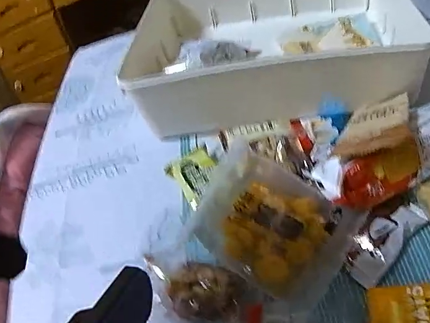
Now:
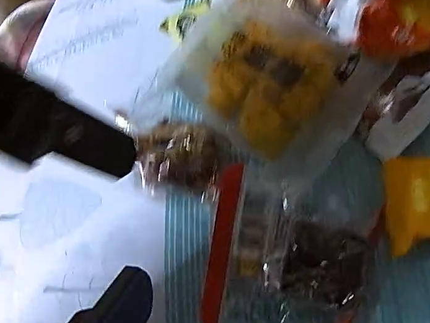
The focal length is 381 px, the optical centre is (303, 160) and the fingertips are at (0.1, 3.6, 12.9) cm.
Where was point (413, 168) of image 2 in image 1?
[389, 294]
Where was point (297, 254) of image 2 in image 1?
out of view
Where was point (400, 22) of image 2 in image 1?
[373, 178]
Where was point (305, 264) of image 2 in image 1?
out of view
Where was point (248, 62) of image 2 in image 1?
[257, 221]
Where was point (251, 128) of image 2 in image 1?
[265, 274]
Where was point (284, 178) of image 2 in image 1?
[293, 310]
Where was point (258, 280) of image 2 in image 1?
out of view
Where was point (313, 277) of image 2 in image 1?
out of view
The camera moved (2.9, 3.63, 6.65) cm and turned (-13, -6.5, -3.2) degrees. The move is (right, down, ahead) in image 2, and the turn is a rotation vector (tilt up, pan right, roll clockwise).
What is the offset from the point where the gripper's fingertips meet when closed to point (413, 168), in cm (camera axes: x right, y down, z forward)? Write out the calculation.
Same point in image 1: (389, 294)
Lens distortion: too large to triangulate
Estimated depth ~ 19.5 cm
Right of the camera ~ 5.8 cm
Down from the camera ~ 0.4 cm
Offset = (right, down, depth) - fingertips = (5.8, 0.4, 19.5) - (0.1, 3.6, 12.9) = (5.7, -3.2, 6.6) cm
If I closed now, would that point be between the fingertips? no
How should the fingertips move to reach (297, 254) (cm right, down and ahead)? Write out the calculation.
Same point in image 1: out of view, so can't triangulate
Estimated depth ~ 18.9 cm
Right of the camera = (x - centre x) * depth / focal length = (297 - 303) * 18.9 / 381 = -0.3 cm
Down from the camera = (y - centre y) * depth / focal length = (254 - 160) * 18.9 / 381 = 4.7 cm
Offset = (right, down, depth) - fingertips = (-0.3, 4.7, 18.9) - (0.1, 3.6, 12.9) = (-0.4, 1.1, 6.0) cm
If I closed now, would that point be between the fingertips? no
